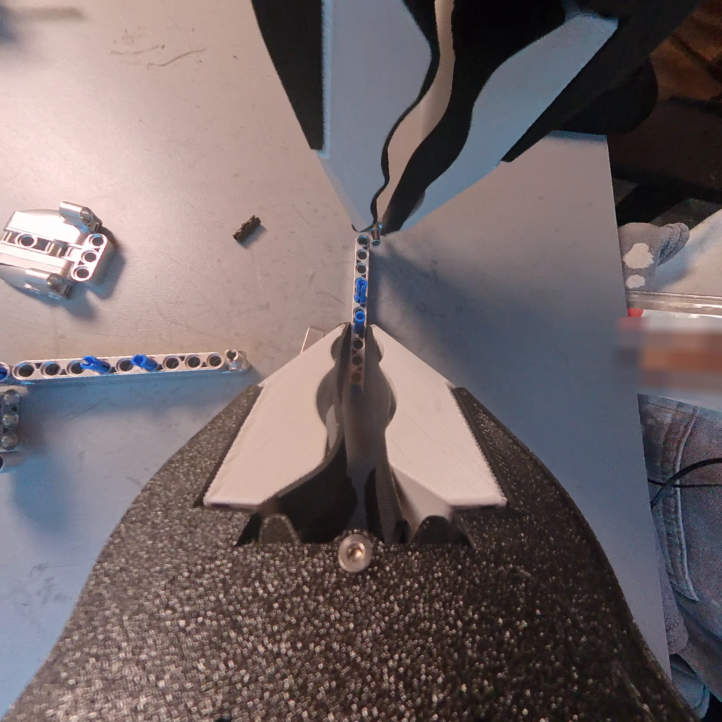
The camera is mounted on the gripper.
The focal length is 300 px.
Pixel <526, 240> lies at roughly 191 millimeters from the camera.
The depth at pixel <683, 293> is 206 millimeters.
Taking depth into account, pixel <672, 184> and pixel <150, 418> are 479 millimeters apart.
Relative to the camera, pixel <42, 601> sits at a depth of 110 millimeters.
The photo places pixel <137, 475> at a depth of 124 millimeters.
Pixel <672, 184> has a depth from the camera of 301 millimeters.
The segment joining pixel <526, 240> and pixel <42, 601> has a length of 286 millimeters.
